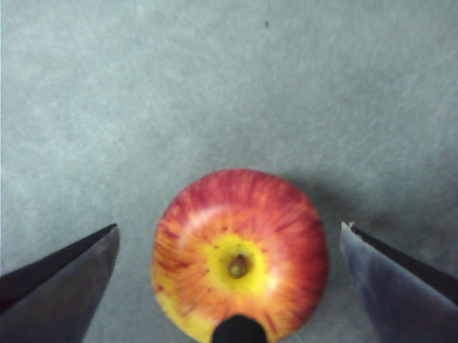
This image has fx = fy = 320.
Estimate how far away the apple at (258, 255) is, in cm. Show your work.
Actual span ≈ 6.6 cm
Edge pixels: (152, 255), (327, 255)
Span in pixels = 327 - 152 = 175 px
Distance = focal length * actual span / span in pixels = 320 * 6.6 / 175 = 12.1 cm
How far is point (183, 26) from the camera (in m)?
0.224
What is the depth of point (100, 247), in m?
0.110
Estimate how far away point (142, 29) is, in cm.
23.0
